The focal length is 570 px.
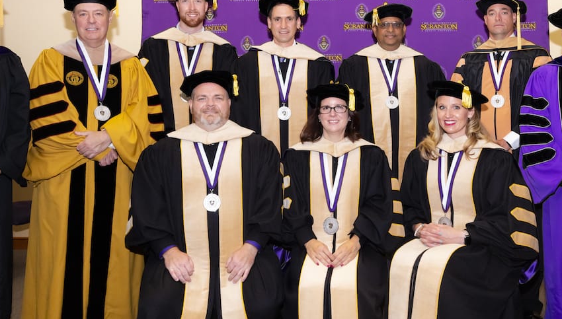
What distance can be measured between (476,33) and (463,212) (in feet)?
10.5

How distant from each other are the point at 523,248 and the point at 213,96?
2046 mm

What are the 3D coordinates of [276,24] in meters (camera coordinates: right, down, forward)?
(-0.03, -1.06, 4.55)

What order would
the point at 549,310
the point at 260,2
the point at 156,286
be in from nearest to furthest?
the point at 156,286 → the point at 549,310 → the point at 260,2

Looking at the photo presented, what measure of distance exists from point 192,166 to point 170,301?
2.58ft

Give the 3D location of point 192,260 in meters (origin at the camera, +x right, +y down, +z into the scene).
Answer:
(-0.51, 0.59, 3.31)

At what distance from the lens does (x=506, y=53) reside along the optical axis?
4.67m

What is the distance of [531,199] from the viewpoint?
3463 mm

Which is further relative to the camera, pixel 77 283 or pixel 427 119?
pixel 427 119

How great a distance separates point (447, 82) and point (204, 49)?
1.93 meters

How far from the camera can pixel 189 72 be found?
450 centimetres

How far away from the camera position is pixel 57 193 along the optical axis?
3655 millimetres

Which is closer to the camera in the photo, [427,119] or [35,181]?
[35,181]

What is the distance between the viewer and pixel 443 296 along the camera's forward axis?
3.13 metres

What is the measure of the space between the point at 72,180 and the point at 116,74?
773 millimetres

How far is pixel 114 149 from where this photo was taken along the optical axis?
379 centimetres

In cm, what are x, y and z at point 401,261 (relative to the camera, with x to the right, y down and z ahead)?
(71, 60, 335)

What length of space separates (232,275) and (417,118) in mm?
2208

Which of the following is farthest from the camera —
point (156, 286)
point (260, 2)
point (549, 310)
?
point (260, 2)

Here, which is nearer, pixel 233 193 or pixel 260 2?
pixel 233 193

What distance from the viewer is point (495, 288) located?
323 cm

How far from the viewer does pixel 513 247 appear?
130 inches

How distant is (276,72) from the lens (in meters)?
4.54
